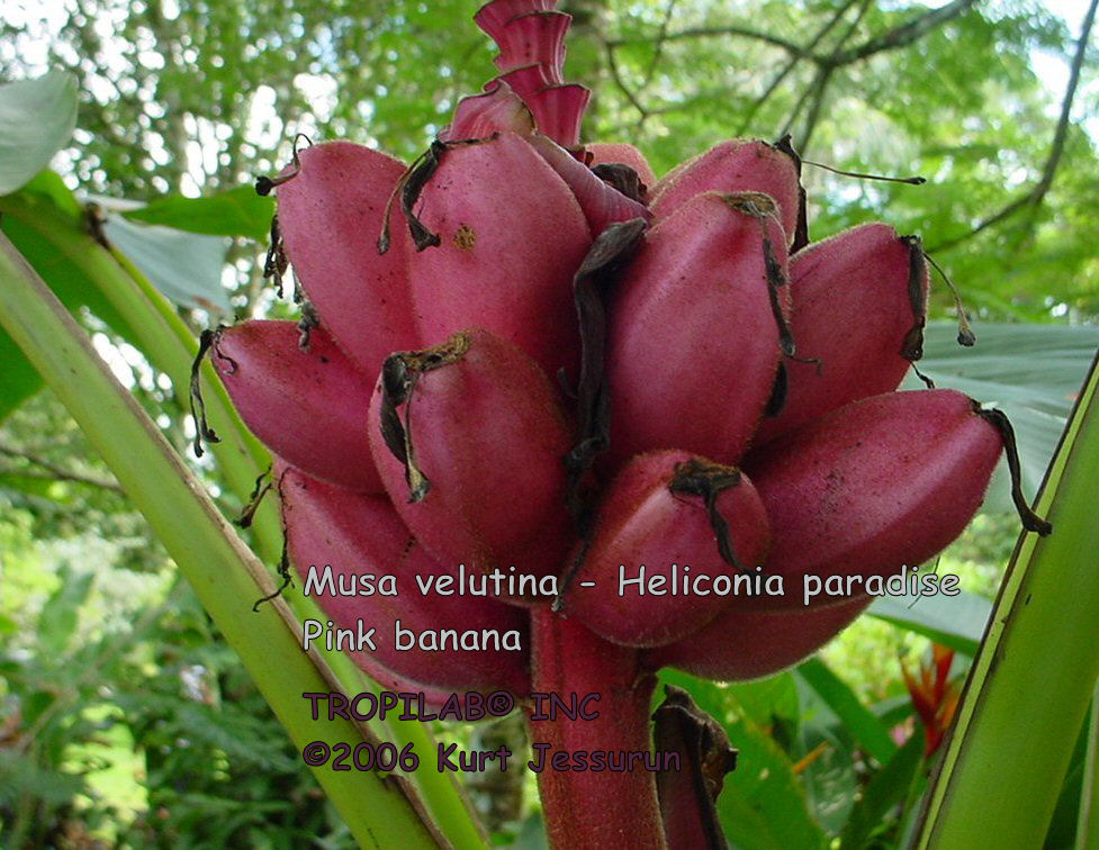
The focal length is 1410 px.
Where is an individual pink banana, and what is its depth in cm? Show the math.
Pixel: (873, 487)
Endpoints: (765, 568), (992, 424)
Size in pixels = √((992 - 765)² + (568 - 424)²) = 269 px
Actual size ≈ 5.8 cm
Distance = focal length × actual size / size in pixels = 1410 × 5.8 / 269 = 30.4 cm
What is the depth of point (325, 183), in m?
0.322
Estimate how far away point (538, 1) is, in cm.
33.5
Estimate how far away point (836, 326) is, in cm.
31.7
